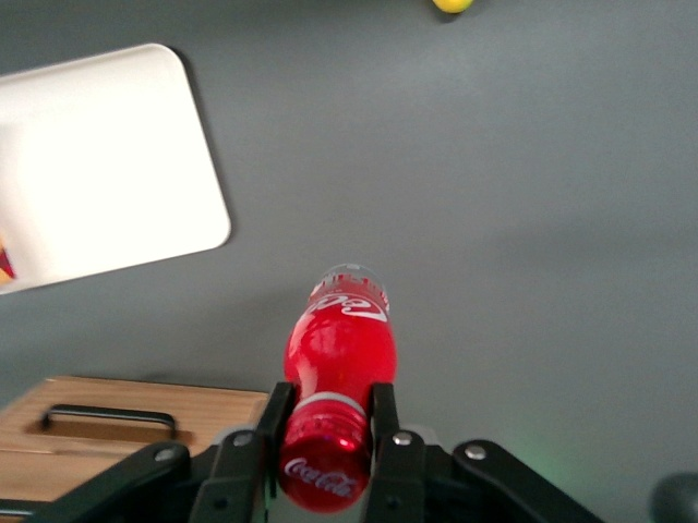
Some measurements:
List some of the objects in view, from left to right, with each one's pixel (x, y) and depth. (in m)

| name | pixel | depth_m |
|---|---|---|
| red and yellow package | [7, 274] | 0.571 |
| wooden drawer box | [37, 462] | 0.474 |
| white tray | [106, 165] | 0.546 |

